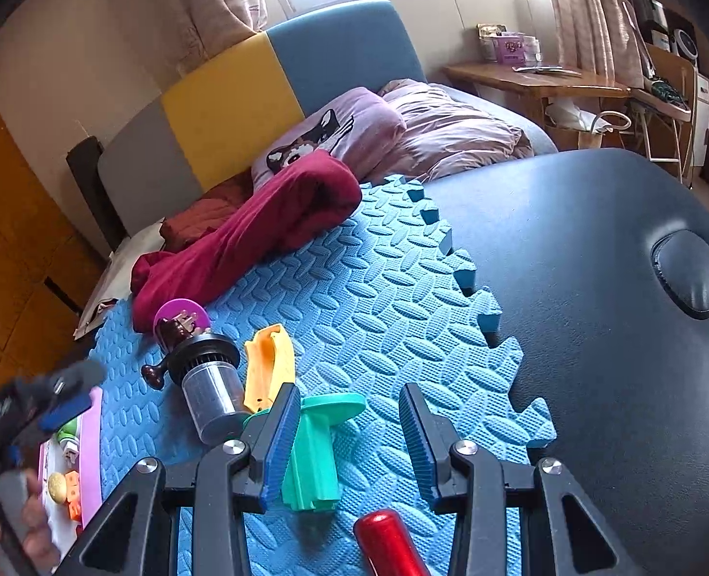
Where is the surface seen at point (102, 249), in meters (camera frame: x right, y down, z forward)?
(-1.290, -0.231, 1.119)

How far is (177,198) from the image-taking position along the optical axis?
2.660ft

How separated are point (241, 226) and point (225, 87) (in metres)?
0.69

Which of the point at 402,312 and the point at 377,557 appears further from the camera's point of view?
the point at 402,312

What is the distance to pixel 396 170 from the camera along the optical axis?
1.457 feet

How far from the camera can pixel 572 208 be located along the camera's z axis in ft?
0.80

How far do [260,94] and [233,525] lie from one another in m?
0.90

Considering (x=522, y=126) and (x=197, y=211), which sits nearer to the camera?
(x=522, y=126)

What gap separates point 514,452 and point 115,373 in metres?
0.43

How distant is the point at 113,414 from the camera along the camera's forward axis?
0.776ft

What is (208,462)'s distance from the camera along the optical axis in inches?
2.51

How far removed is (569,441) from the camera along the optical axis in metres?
0.12

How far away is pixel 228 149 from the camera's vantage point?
753mm

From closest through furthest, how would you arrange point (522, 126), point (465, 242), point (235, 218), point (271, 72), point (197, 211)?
point (465, 242), point (235, 218), point (522, 126), point (197, 211), point (271, 72)

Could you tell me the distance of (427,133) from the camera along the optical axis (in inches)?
17.16

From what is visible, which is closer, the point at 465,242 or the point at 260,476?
the point at 260,476

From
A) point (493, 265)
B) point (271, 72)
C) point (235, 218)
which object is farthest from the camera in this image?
point (271, 72)

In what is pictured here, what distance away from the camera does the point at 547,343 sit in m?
0.17

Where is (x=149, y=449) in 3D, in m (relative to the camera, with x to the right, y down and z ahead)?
(-0.187, 0.143, 0.193)

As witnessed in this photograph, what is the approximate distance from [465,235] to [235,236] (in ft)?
0.72

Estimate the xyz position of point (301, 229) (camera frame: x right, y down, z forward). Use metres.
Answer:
(-0.051, -0.058, 0.286)

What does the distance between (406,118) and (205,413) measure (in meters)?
0.53

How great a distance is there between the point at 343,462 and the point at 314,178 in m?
0.22
